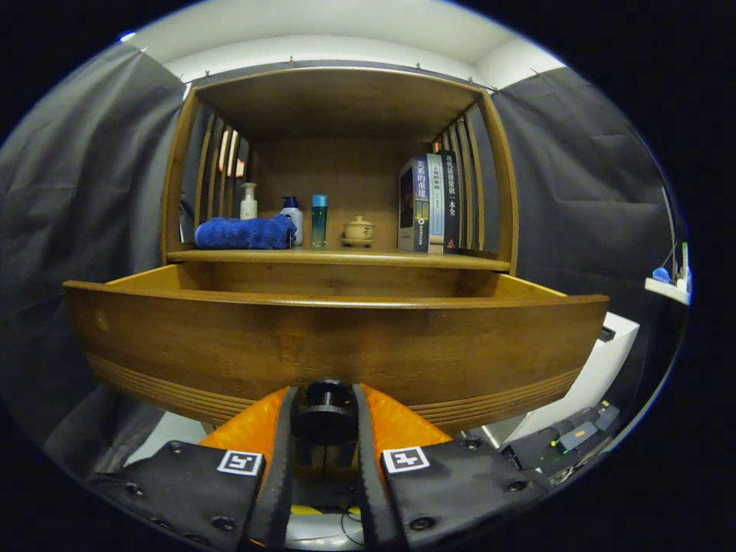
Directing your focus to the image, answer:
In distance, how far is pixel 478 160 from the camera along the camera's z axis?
446 millimetres

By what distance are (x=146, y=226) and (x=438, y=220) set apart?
1.15m

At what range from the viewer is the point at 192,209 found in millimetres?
972

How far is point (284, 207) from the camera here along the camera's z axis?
605 millimetres

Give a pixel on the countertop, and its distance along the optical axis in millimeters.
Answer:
[338, 259], 337 millimeters

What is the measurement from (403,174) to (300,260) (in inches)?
17.87

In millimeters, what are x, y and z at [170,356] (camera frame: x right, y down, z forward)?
(-142, 68, 132)

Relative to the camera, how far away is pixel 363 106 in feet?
1.50

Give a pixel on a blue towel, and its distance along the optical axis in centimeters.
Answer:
(244, 233), 38.4 centimeters

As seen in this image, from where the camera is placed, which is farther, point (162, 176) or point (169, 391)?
point (162, 176)

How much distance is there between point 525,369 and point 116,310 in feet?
1.15

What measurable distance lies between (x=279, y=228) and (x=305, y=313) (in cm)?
30.8

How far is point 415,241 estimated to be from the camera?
0.54 m

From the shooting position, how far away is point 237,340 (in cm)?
14.0

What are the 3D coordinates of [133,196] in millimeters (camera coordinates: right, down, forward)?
(-975, -421, 662)

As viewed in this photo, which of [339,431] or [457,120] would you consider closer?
[339,431]

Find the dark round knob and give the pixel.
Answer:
[325, 414]

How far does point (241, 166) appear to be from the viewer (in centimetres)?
57.5

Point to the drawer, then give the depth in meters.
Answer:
[334, 345], 0.150 meters

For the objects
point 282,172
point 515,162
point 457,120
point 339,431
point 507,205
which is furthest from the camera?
point 515,162

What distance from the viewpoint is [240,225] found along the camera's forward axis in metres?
0.38

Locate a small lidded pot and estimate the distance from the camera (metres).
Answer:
(358,230), 0.615 metres
